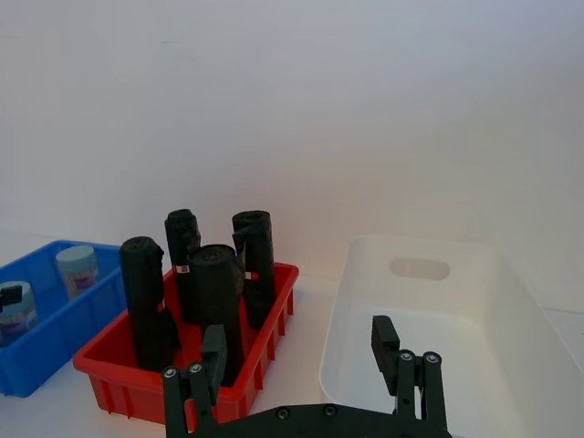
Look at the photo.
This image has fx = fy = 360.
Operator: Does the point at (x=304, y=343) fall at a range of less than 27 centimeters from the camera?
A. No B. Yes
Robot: A
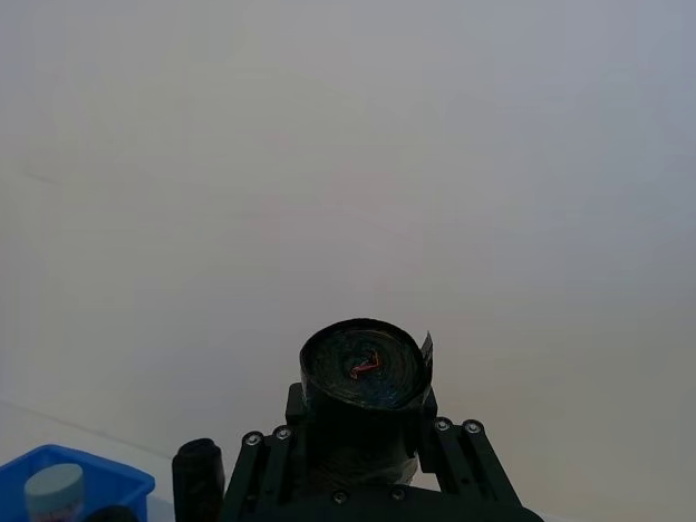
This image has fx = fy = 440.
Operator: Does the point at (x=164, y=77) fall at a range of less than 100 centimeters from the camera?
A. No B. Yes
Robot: B
